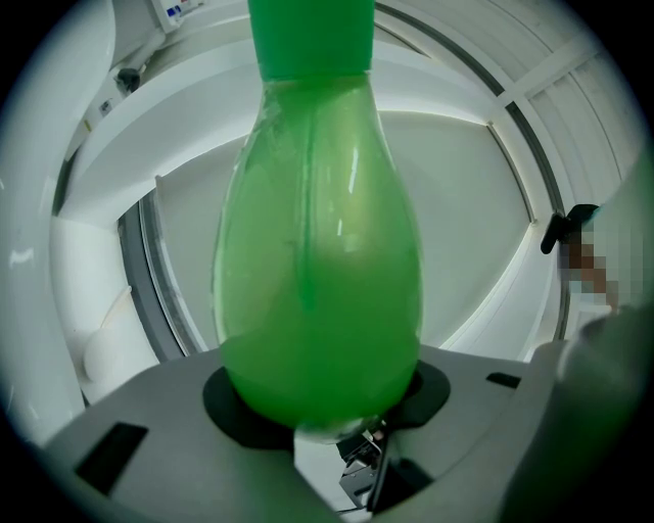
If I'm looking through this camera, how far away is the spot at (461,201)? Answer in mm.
about 397 mm
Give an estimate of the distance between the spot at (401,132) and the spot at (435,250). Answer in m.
about 0.377 m
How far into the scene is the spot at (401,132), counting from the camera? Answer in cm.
about 37.0 cm
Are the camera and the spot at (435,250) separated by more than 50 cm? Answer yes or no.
no
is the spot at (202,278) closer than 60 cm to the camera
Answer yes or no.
yes
